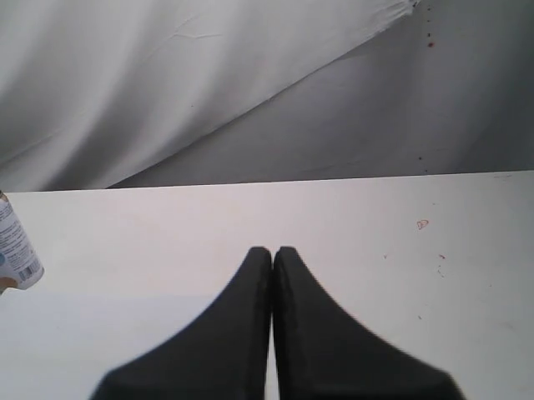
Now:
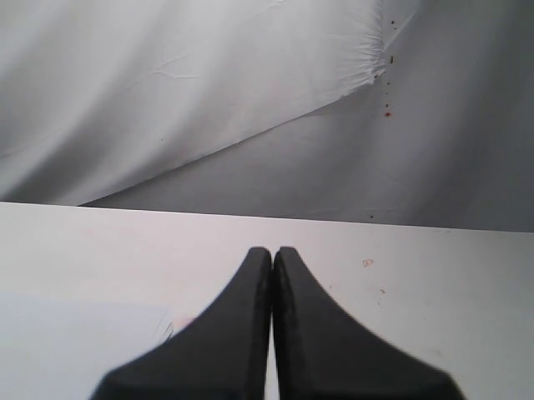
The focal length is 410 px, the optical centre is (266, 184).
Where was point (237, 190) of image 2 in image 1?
[275, 147]
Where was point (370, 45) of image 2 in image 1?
out of view
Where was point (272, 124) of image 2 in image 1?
[304, 74]
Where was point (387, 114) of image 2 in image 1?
[430, 45]
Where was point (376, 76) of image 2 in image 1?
[415, 4]
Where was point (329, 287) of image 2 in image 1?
[383, 257]
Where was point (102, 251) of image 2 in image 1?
[151, 237]
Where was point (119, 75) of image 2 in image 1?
[138, 44]
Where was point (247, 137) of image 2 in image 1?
[279, 92]
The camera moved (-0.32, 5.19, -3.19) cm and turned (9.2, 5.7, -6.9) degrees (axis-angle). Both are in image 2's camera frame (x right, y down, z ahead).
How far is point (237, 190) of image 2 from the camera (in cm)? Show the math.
Match in image 1: (275, 147)
Lens distortion: small
Corrected for the turn = (275, 147) rotated by (-9.2, -5.7, 6.9) degrees = (235, 212)
Shift in y = 212 - 190 = 22 px
Pixels from centre = 212 - 184 = 28 px
Depth = (focal length × move down - pixels from centre × move ahead) / shift = (410 × 5.19 - 28 × (-3.19)) / 22 = (2127.9 - (-89.32)) / 22 = 2217.22 / 22 = 100.8 cm
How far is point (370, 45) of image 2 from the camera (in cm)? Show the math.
Match in image 1: out of view, so can't triangulate
Estimated depth ≈ 86.2 cm
